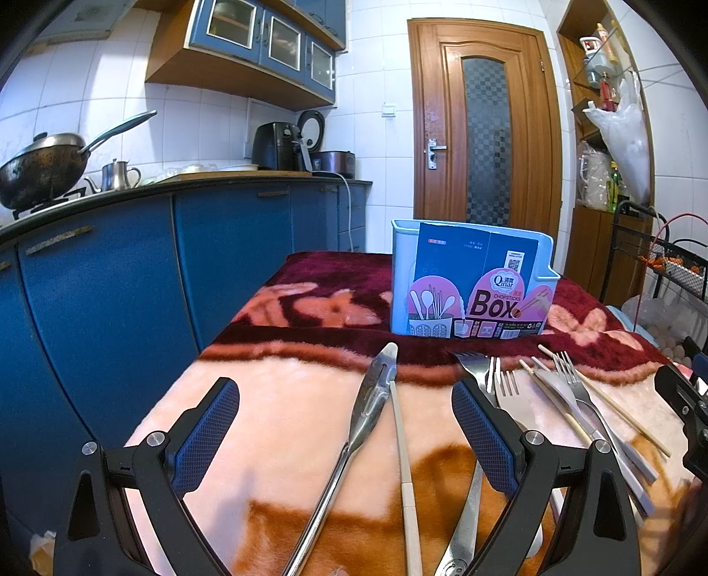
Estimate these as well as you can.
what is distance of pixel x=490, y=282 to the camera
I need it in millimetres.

229

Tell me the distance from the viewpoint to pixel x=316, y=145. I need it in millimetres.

1474

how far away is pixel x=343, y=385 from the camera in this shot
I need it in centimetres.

20.1

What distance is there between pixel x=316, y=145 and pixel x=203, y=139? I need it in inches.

28.5

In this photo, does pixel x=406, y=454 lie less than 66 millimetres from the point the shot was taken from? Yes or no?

no

